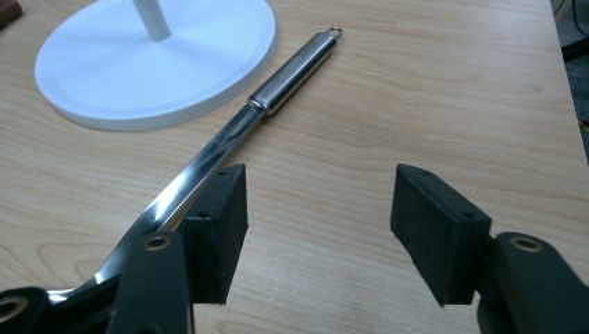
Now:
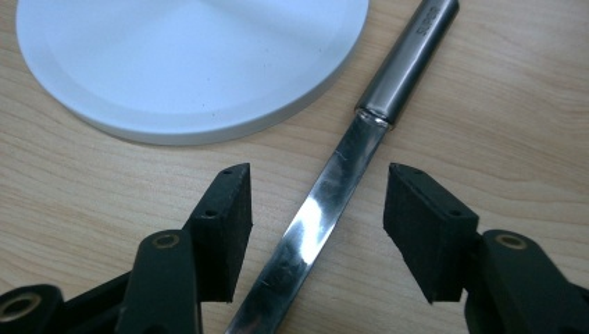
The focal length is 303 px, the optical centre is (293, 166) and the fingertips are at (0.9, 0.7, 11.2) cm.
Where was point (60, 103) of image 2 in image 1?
[54, 107]
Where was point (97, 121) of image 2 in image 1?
[78, 115]
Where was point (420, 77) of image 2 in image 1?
[300, 83]
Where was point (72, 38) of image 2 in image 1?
[71, 69]
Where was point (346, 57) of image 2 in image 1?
[250, 73]
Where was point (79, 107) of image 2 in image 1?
[65, 107]
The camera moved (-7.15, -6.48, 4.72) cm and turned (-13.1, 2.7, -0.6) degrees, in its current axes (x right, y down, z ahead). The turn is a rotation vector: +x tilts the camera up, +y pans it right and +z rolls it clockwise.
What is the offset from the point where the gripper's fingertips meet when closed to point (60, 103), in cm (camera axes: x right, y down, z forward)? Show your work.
Same point in image 1: (54, 107)
Lens distortion: small
With the camera's turn undone = (54, 107) rotated by (13.1, -2.7, 0.6) degrees = (11, 23)
Parallax in y = 23 - 103 = -80 px
Pixels from centre = 23 - 166 = -143 px
Depth = (focal length * move down - pixels from centre * move ahead) / parallax = (303 * (-6.48) - (-143) * 4.72) / (-80) = (-1963.44 - (-674.96)) / (-80) = -1288.48 / (-80) = 16.1 cm
Right of the camera: about -12.6 cm
Down from the camera: about -3.4 cm
Offset = (right, down, depth) - fingertips = (-12.6, -3.4, 16.1) - (0.9, 0.7, 11.2) = (-13.5, -4.1, 4.9) cm
Would closing now pinch that exact spot? no
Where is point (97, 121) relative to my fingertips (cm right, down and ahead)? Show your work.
Same point in image 1: (78, 115)
Lens distortion: small
With the camera's turn undone = (78, 115) rotated by (13.1, -2.7, 0.6) degrees = (40, 33)
Parallax in y = 33 - 121 = -88 px
Pixels from centre = 33 - 166 = -133 px
Depth = (focal length * move down - pixels from centre * move ahead) / parallax = (303 * (-6.48) - (-133) * 4.72) / (-88) = (-1963.44 - (-627.76)) / (-88) = -1335.68 / (-88) = 15.2 cm
Right of the camera = (x - centre x) * depth / focal length = (97 - 293) * 15.2 / 303 = -9.8 cm
Down from the camera = (y - centre y) * depth / focal length = (121 - 166) * 15.2 / 303 = -2.3 cm
Offset = (right, down, depth) - fingertips = (-9.8, -2.3, 15.2) - (0.9, 0.7, 11.2) = (-10.7, -3.0, 4.0) cm
Would closing now pinch that exact spot? no
